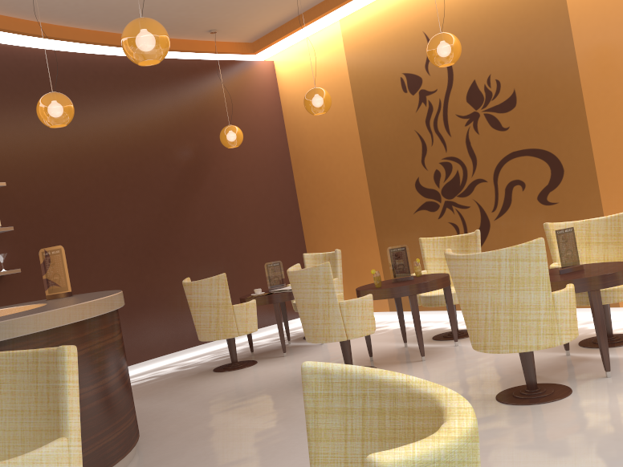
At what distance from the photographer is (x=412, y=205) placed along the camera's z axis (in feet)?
27.9

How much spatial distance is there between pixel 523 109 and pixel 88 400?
504 cm

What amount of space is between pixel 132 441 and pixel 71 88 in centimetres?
487

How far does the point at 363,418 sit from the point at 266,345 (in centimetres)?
740

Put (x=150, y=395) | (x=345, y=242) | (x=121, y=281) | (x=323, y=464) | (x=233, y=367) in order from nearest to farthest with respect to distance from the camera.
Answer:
(x=323, y=464) → (x=150, y=395) → (x=233, y=367) → (x=121, y=281) → (x=345, y=242)

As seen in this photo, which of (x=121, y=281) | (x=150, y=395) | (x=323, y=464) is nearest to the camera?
(x=323, y=464)

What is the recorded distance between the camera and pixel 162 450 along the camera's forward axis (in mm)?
4800

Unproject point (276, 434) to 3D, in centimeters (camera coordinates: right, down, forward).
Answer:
(-23, 133, 471)

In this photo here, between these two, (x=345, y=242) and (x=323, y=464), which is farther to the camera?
(x=345, y=242)

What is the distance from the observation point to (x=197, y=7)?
8044 mm

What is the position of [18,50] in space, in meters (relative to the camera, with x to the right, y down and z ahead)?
(-3.17, -1.97, 7.66)

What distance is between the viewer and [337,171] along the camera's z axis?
9496 mm

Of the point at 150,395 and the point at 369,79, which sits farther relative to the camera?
the point at 369,79

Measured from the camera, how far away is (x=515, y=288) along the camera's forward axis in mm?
4256

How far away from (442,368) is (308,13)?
5.01 m

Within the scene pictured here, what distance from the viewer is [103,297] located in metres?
4.47

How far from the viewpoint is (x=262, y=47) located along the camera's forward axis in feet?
31.8

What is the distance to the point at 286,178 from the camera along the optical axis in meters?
10.2

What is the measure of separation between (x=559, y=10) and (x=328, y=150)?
370 centimetres

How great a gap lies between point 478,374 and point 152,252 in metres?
4.66

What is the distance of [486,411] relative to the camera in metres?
4.43

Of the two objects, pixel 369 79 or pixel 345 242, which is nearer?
pixel 369 79

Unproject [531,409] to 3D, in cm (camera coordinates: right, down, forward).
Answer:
(133, 106, 431)
